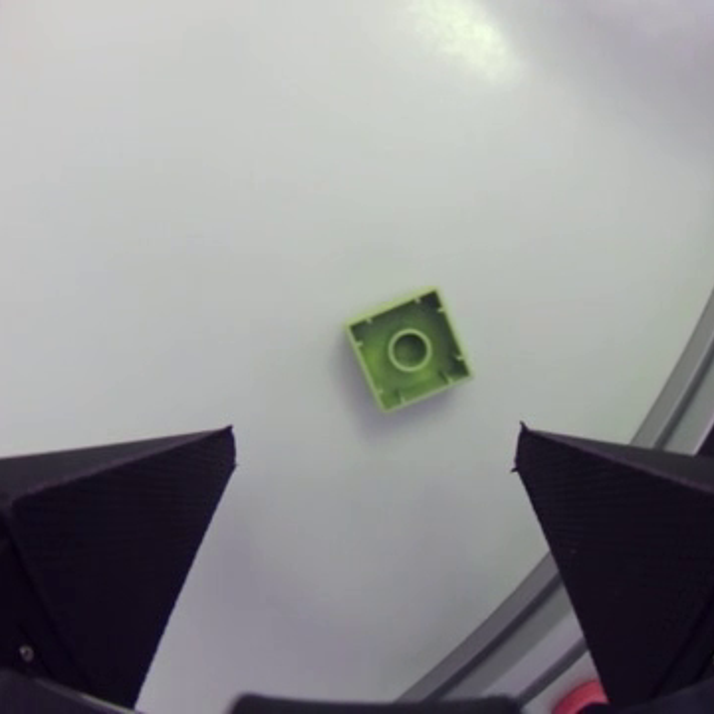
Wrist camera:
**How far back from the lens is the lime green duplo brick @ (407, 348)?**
I'd say 14.4 cm.

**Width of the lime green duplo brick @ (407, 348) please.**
roughly 3.1 cm

